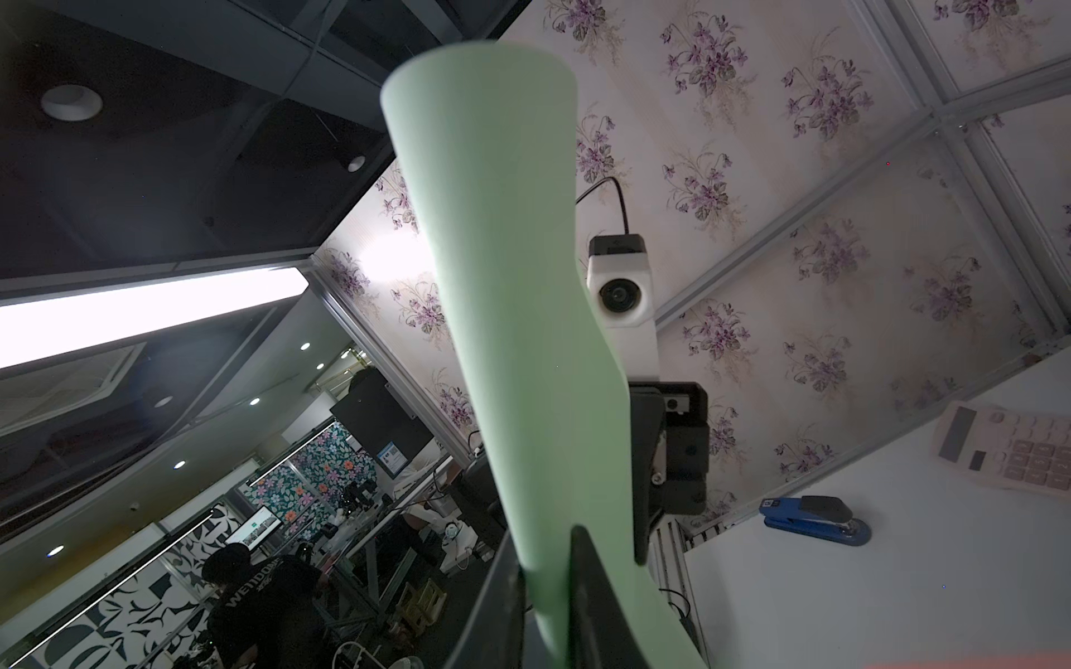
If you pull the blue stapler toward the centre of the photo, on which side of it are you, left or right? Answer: left
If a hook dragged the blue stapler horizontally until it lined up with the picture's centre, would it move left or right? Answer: left
